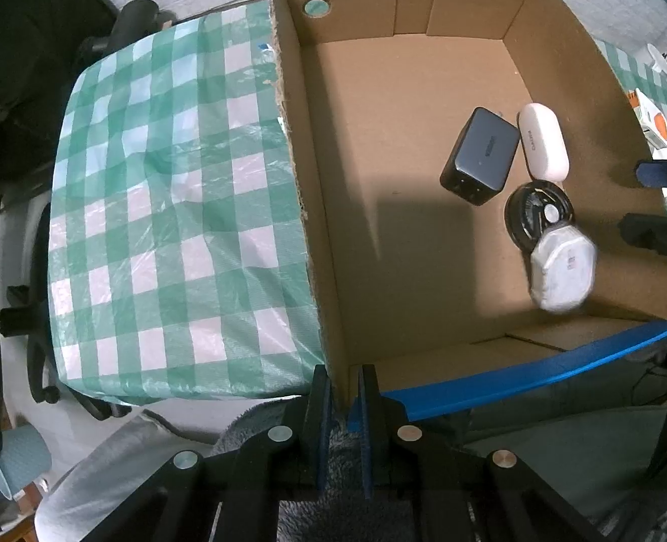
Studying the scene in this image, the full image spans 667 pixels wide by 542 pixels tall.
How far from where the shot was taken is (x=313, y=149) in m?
0.217

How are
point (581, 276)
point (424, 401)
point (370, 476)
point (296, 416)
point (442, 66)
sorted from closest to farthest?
point (370, 476)
point (296, 416)
point (424, 401)
point (581, 276)
point (442, 66)

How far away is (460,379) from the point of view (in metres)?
0.123

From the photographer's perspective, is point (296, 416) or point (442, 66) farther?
point (442, 66)

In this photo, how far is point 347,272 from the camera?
0.222 metres

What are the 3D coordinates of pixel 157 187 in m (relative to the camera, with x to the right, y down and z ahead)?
(-0.162, -0.079, 0.245)

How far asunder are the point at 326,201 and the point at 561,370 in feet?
0.621

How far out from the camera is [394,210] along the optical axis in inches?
8.87

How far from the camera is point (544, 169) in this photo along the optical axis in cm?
19.4

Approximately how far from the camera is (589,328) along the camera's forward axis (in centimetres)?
15.6

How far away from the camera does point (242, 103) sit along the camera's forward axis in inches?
9.69

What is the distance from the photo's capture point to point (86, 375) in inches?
8.96

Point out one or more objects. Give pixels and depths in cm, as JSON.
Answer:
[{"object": "green checked tablecloth", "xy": [169, 206], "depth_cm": 24.3}]

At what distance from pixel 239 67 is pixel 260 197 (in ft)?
0.480

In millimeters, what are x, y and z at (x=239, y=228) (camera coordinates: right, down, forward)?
(-75, -34, 239)

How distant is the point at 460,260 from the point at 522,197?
7.1cm

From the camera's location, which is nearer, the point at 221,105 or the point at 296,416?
the point at 296,416

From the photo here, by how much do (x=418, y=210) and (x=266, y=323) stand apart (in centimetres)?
14.3
